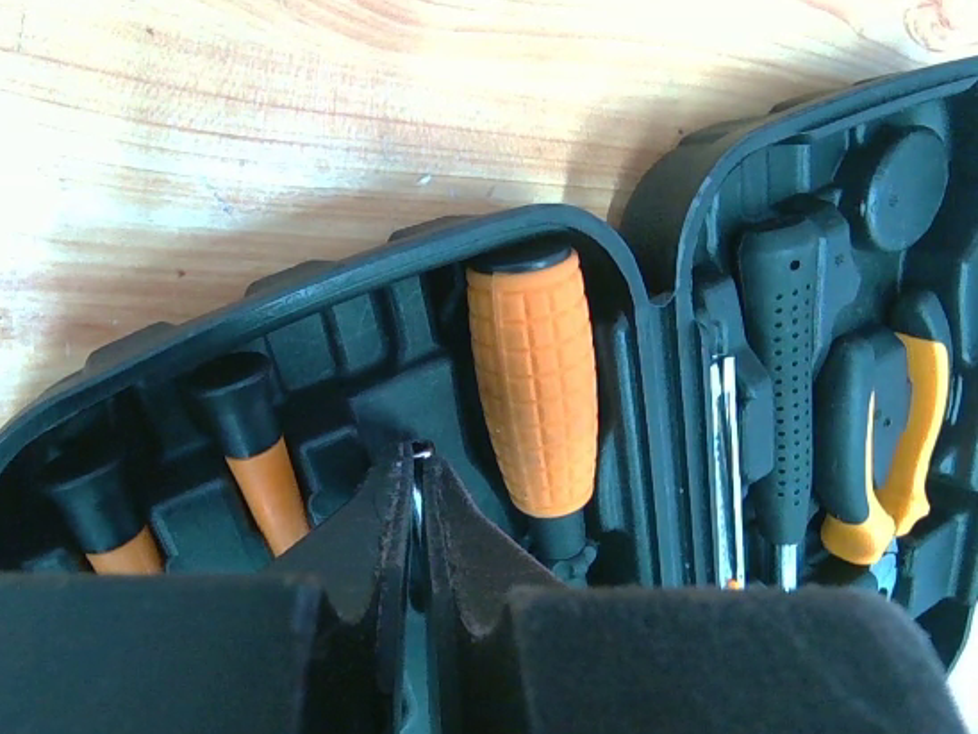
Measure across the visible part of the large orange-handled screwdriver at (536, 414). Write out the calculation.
True size ~ 2.4 cm
Edges: (486, 420), (596, 408)
Apparent size = sqrt((596 - 486)**2 + (420 - 408)**2) = 111 px
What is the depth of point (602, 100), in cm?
17.3
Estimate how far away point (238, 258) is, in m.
0.146
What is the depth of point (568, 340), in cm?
14.0
